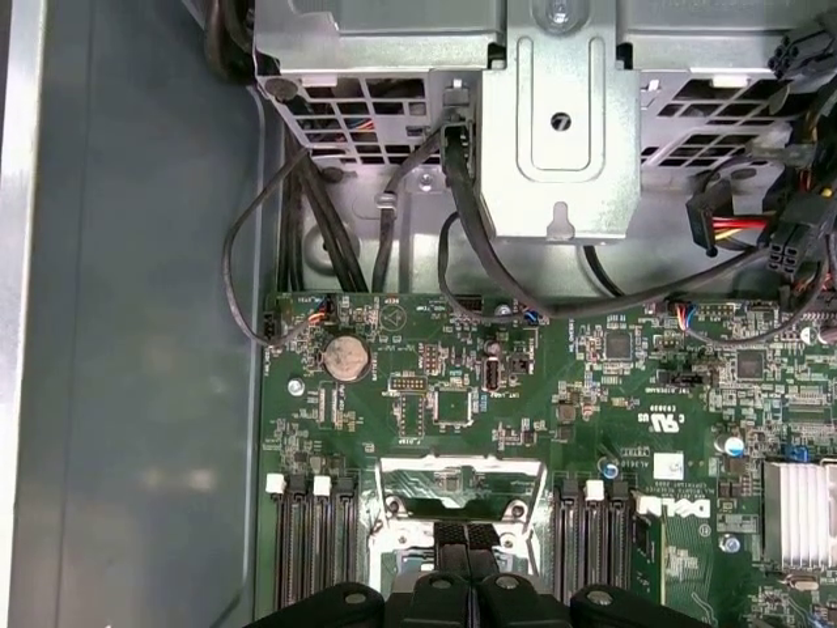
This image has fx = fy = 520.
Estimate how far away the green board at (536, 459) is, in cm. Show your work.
True size ≈ 22.7 cm
Edge pixels: (258, 453), (762, 464)
Apparent size = √((762 - 258)² + (464 - 453)²) = 504 px
Depth = focal length · true size / apparent size = 520 · 22.7 / 504 = 23.4 cm
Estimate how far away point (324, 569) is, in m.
0.231
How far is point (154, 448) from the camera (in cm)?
15.7
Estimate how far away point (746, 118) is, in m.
0.190
